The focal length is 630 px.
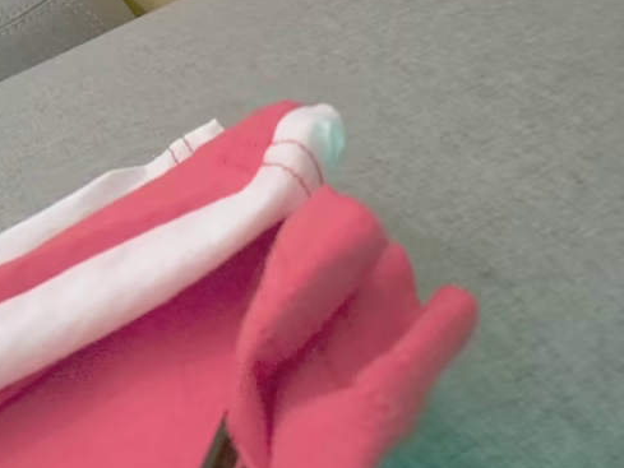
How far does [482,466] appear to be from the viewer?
0.380 ft

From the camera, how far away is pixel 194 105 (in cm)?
21.8

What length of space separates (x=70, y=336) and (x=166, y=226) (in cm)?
2.8

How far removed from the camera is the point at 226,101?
21.5cm

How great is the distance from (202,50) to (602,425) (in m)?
0.20

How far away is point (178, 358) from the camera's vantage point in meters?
0.12

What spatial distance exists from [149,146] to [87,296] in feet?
0.33

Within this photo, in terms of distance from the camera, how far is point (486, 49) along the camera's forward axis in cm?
22.4

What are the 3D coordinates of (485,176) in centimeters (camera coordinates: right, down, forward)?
(4.6, -1.5, 17.4)

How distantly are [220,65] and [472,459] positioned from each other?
0.17 metres

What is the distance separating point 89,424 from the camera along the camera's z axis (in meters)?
0.12

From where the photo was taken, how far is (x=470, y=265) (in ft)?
0.50

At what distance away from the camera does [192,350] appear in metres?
0.12

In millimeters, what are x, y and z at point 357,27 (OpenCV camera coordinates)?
(16, -75, 249)

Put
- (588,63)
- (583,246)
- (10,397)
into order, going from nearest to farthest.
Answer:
1. (10,397)
2. (583,246)
3. (588,63)

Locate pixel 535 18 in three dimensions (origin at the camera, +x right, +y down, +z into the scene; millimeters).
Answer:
(77, -73, 237)

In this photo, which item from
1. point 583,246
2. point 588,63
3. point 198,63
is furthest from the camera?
point 198,63

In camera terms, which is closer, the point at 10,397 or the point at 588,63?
the point at 10,397

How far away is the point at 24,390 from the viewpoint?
123mm

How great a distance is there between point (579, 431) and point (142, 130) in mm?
159

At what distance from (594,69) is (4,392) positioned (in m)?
0.19

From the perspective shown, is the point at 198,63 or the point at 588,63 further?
the point at 198,63
